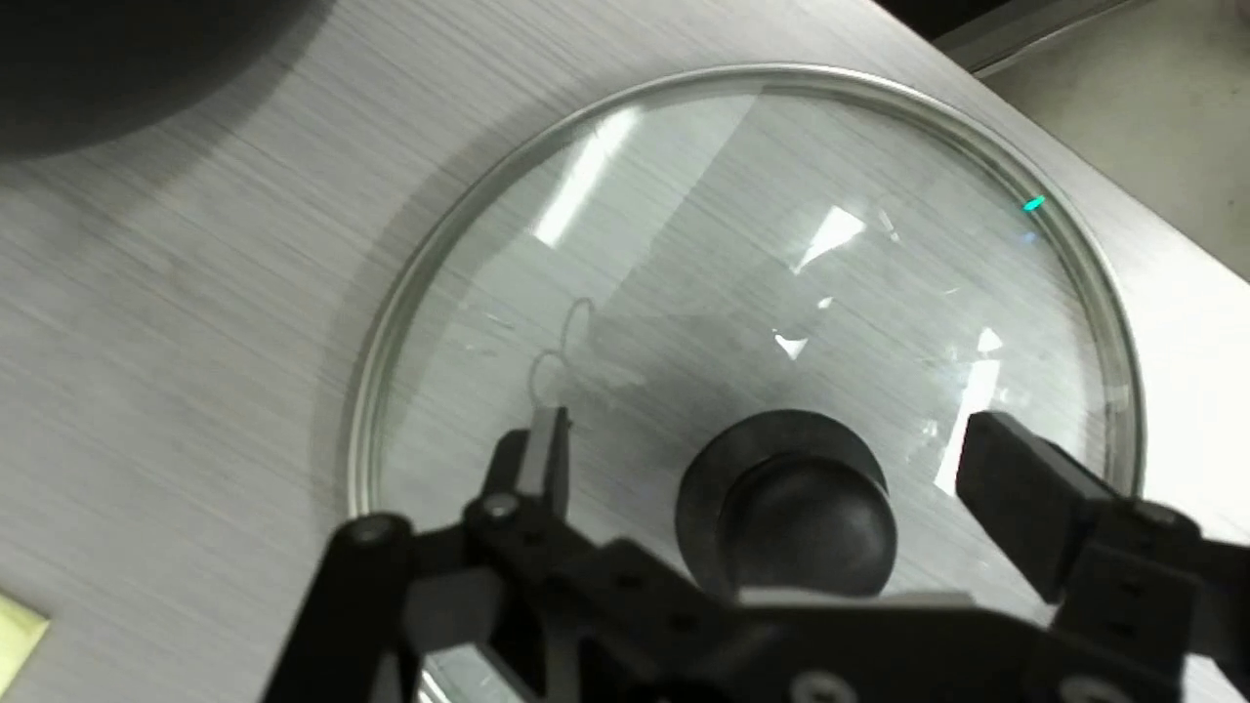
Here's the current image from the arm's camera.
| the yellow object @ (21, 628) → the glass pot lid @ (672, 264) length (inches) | 9 |
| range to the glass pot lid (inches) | 9 |
